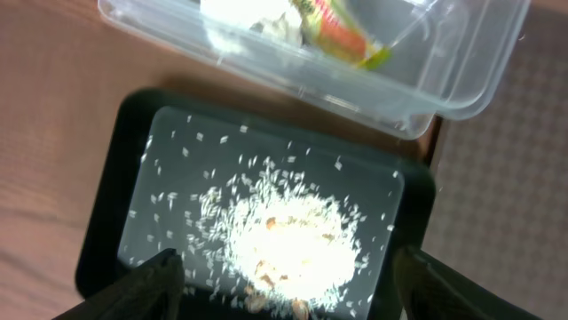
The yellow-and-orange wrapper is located 22.5 cm from the end effector's fingertips.
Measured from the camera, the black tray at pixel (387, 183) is 27.5 cm away.
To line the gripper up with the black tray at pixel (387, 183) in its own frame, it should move 9.7 cm right and 6.9 cm down.
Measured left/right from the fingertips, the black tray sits 9.7 cm right.
